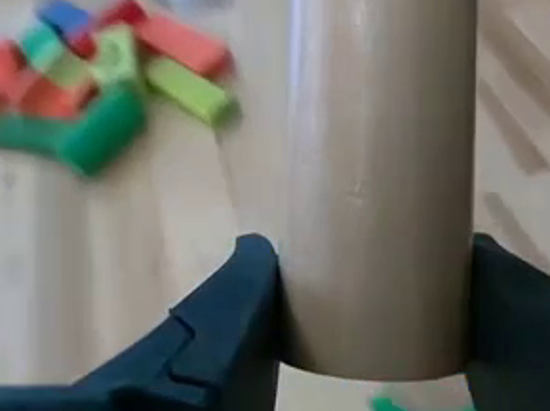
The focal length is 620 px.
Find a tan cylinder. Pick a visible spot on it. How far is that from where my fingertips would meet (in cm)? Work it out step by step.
Where the fingertips would meet: pixel (363, 267), depth ≈ 11.0 cm
Tan cylinder: pixel (383, 156), depth ≈ 8.2 cm
Forward = object depth - fingertip depth = 8.2 - 11.0 = -2.8 cm
Right of the fingertips ≈ 0.0 cm
Down from the fingertips ≈ -1.9 cm
Straight-line distance = sqrt(forward^2 + right^2 + down^2) = sqrt((-2.8)^2 + 0.0^2 + (-1.9)^2) = 3.4 cm
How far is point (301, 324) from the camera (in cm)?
8.6
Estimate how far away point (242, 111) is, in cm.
42.2
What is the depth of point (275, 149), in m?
0.395
